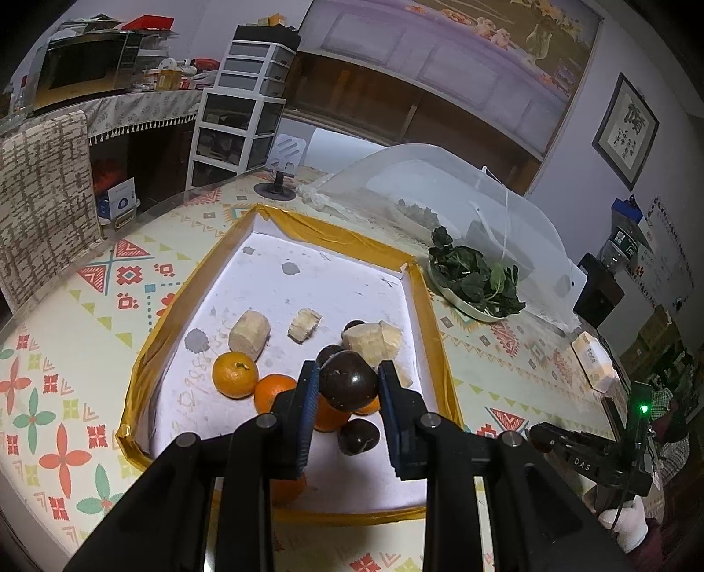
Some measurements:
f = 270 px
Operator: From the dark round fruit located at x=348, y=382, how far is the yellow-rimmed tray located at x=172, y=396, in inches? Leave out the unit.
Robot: 5.4
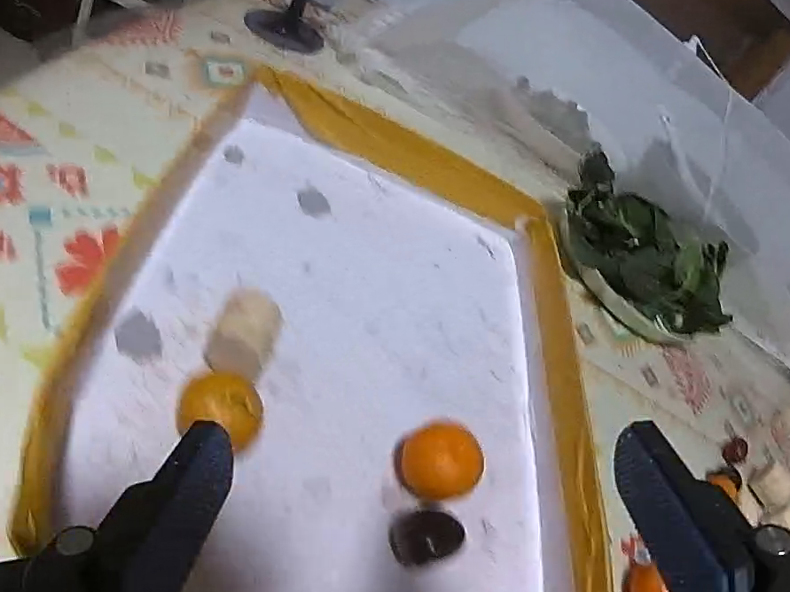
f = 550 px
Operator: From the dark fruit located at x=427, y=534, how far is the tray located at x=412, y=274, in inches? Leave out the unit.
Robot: 6.6
